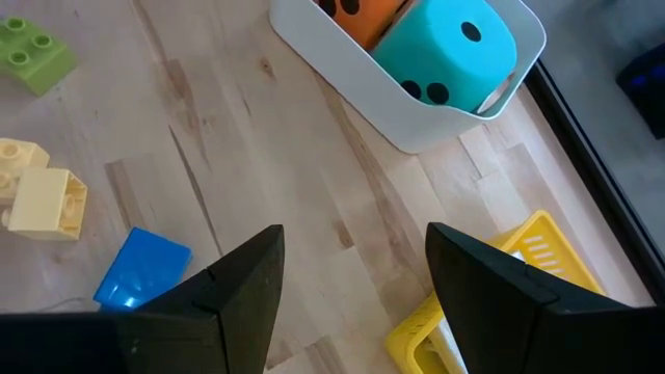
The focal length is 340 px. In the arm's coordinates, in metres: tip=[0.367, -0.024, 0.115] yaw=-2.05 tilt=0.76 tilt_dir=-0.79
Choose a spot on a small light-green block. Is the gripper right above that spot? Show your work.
Small light-green block: pixel (37, 60)
Going straight down, the gripper lands at: (293, 278)
Error right in the image ≈ -0.161 m
Error up in the image ≈ 0.114 m
Image right, in the arm's axes = (cos(yaw), sin(yaw)) = (cos(-2.05), sin(-2.05)) = (-0.461, -0.887)
Image up, in the arm's axes = (-sin(yaw), cos(yaw)) = (0.887, -0.461)
Move = error right * image right + error up * image up = -0.161 * (-0.461, -0.887) + 0.114 * (0.887, -0.461) = (0.175, 0.090) m
New position = tip + move = (0.367, -0.024) + (0.175, 0.090) = (0.542, 0.066) m
Distance to move = sqrt(0.175^2 + 0.090^2) = 0.197 m
Lined up (within 0.02 m)? 0.197 >= 0.02, so no
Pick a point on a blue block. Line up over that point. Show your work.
Blue block: pixel (151, 263)
Going straight down, the gripper lands at: (293, 278)
Error right in the image ≈ -0.080 m
Error up in the image ≈ 0.001 m
Image right, in the arm's axes = (cos(yaw), sin(yaw)) = (cos(-2.05), sin(-2.05)) = (-0.461, -0.887)
Image up, in the arm's axes = (-sin(yaw), cos(yaw)) = (0.887, -0.461)
Move = error right * image right + error up * image up = -0.080 * (-0.461, -0.887) + 0.001 * (0.887, -0.461) = (0.038, 0.070) m
New position = tip + move = (0.367, -0.024) + (0.038, 0.070) = (0.405, 0.046) m
Distance to move = sqrt(0.038^2 + 0.070^2) = 0.080 m
Lined up before the move (within 0.02 m)? 0.080 >= 0.02, so no
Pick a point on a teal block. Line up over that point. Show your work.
Teal block: pixel (447, 51)
Going straight down, the gripper lands at: (293, 278)
Error right in the image ≈ 0.079 m
Error up in the image ≈ 0.137 m
Image right, in the arm's axes = (cos(yaw), sin(yaw)) = (cos(-2.05), sin(-2.05)) = (-0.461, -0.887)
Image up, in the arm's axes = (-sin(yaw), cos(yaw)) = (0.887, -0.461)
Move = error right * image right + error up * image up = 0.079 * (-0.461, -0.887) + 0.137 * (0.887, -0.461) = (0.085, -0.133) m
New position = tip + move = (0.367, -0.024) + (0.085, -0.133) = (0.452, -0.157) m
Distance to move = sqrt(0.085^2 + (-0.133)^2) = 0.158 m
Lined up before the move (within 0.02 m)? 0.158 >= 0.02, so no
